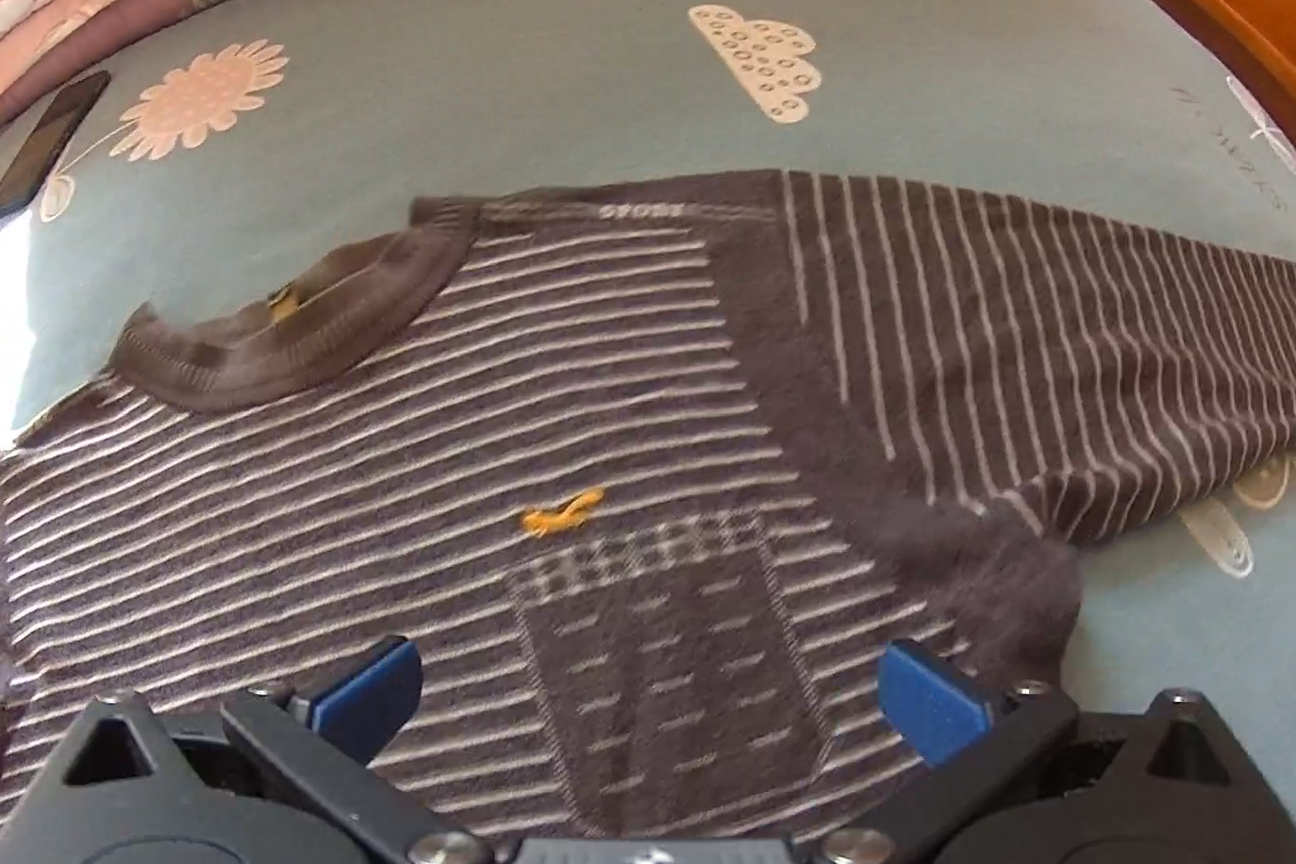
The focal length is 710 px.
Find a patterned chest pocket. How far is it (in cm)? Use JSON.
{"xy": [683, 712], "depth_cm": 22.8}
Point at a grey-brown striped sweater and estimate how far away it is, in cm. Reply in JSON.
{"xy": [651, 452], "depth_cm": 26.3}
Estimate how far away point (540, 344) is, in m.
0.279
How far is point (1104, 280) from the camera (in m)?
0.309
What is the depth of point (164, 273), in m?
0.312
